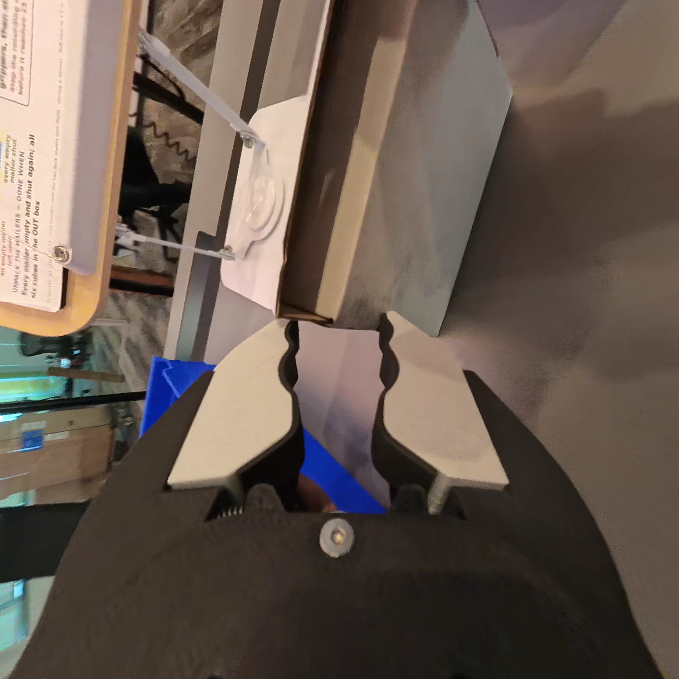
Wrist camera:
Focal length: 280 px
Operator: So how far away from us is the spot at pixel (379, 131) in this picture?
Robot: approximately 10.5 centimeters
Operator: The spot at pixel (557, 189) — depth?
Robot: approximately 15.7 centimeters
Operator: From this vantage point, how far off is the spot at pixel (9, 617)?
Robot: approximately 349.2 centimeters
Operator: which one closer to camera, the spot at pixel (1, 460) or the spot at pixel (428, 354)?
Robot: the spot at pixel (428, 354)
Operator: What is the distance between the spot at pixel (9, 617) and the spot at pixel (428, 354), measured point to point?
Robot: approximately 630.4 centimeters
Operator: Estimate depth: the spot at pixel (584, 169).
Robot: approximately 14.9 centimeters
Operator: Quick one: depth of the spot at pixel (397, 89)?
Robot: approximately 10.2 centimeters
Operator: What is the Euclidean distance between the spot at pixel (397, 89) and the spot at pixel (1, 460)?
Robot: approximately 426.8 centimeters
